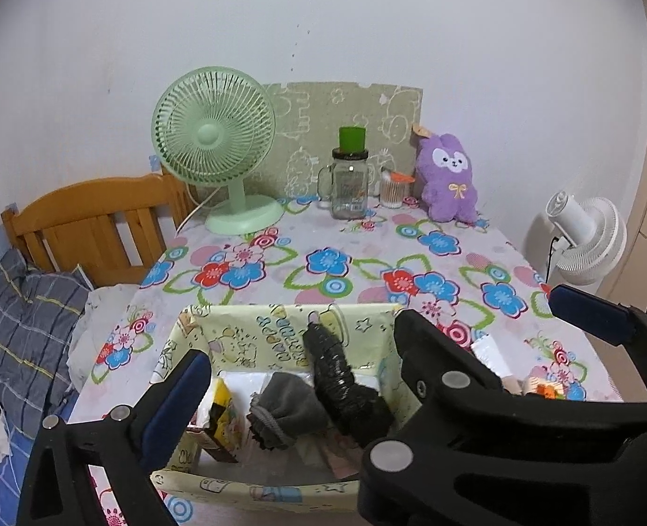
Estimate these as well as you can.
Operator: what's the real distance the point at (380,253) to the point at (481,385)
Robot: 0.433 m
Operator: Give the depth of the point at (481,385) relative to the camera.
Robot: 0.061 m
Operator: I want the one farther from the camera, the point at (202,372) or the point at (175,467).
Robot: the point at (175,467)
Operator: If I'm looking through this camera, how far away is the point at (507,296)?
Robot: 0.382 m
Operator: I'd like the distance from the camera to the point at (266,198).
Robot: 0.645 m
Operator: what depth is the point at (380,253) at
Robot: 0.487 m
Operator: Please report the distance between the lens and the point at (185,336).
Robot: 0.222 m
